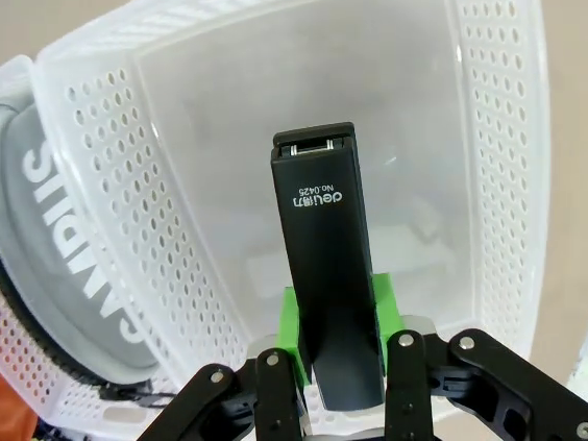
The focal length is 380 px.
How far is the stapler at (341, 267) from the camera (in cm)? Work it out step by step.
Real size ~ 2.9 cm
Edge pixels: (291, 274), (371, 263)
Size in pixels = sqrt((371 - 291)**2 + (274 - 263)**2) = 81 px
Depth = focal length * real size / size in pixels = 380 * 2.9 / 81 = 13.6 cm
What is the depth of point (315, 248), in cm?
13.4
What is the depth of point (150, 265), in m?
0.202
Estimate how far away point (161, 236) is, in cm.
21.5
